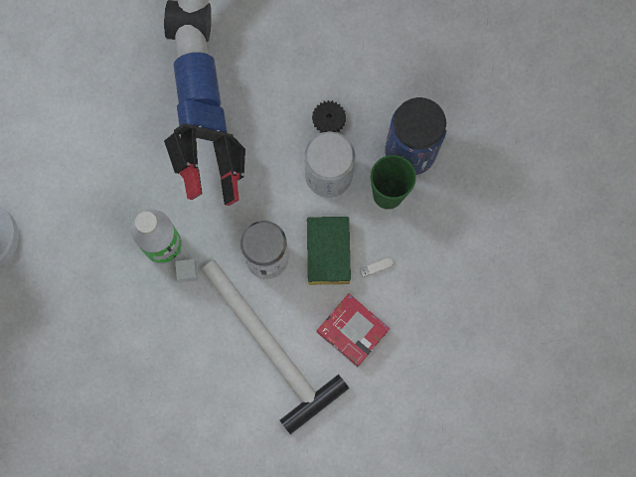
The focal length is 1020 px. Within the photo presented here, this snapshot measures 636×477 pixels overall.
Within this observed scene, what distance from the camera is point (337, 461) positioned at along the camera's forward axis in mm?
1495

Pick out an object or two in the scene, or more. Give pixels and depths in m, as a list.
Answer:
- bottle [156, 237]: 1.422 m
- can [264, 249]: 1.434 m

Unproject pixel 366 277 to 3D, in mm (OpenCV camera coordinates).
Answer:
(74, 60, 1551)

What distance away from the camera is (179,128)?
1.469 meters

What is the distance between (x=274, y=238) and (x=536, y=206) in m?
0.425

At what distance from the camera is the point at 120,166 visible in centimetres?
158.5

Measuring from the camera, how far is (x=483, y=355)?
60.13 inches

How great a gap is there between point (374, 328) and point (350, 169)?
239mm

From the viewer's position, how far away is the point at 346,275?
1515 mm

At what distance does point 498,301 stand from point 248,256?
15.53 inches

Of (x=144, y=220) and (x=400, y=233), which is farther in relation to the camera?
(x=400, y=233)

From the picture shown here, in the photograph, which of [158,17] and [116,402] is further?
[158,17]

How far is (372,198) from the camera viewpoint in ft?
5.171

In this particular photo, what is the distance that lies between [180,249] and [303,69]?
351mm

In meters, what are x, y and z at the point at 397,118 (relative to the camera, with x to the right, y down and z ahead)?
(0.114, -0.171, 1.450)

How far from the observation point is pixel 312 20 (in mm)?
1636

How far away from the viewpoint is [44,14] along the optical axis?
5.367ft

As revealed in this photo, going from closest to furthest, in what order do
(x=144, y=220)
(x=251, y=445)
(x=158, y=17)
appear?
1. (x=144, y=220)
2. (x=251, y=445)
3. (x=158, y=17)
